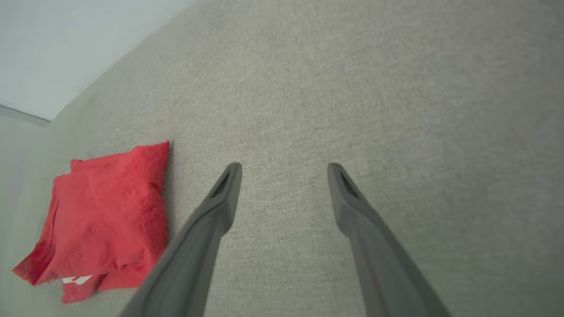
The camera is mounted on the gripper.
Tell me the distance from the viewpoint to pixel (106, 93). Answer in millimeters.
396 millimeters

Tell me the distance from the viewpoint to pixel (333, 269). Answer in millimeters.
149 millimeters

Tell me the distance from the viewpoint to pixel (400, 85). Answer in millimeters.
158 millimeters

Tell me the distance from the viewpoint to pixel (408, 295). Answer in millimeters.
52 millimeters

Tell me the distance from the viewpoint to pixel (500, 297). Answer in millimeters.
109 millimeters

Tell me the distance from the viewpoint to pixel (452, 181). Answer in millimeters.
131 millimeters

